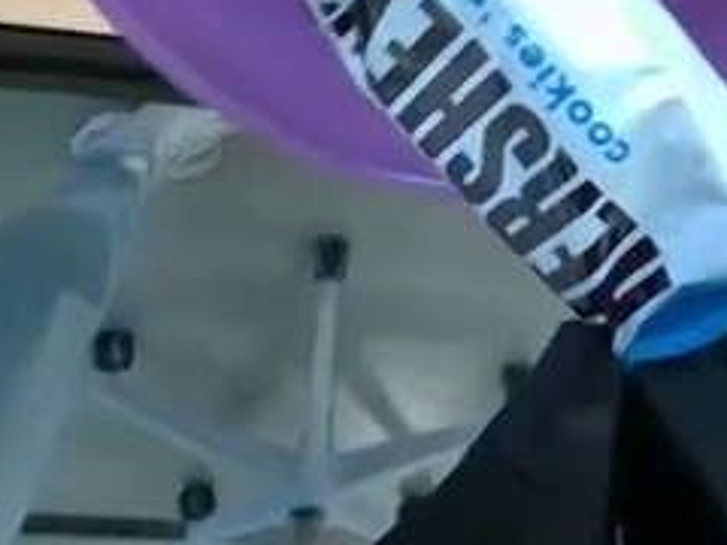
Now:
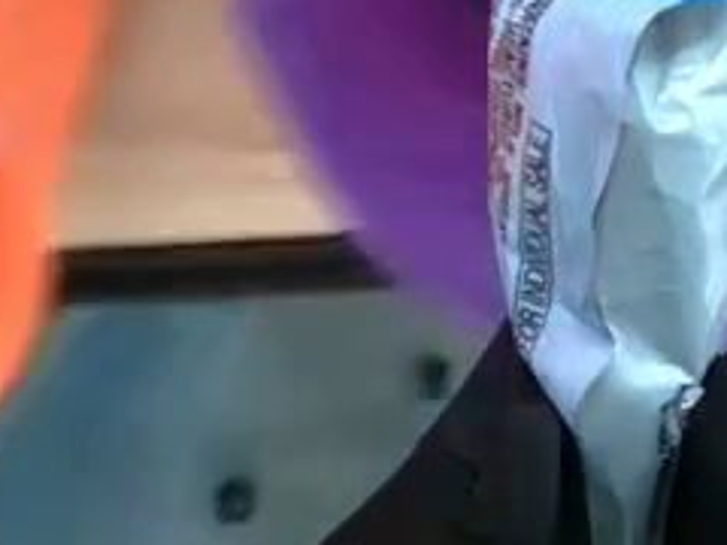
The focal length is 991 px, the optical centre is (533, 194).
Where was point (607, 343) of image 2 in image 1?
moved
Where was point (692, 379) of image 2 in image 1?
on the gripper
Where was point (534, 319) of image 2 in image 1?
moved
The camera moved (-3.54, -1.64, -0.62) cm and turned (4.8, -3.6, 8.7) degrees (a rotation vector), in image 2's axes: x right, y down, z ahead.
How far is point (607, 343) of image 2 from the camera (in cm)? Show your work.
In image 1: it moved, so can't triangulate
Estimated depth ~ 8.0 cm
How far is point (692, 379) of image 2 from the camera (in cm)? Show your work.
In image 1: it moves with the camera, so can't triangulate
Estimated depth ~ 8.1 cm
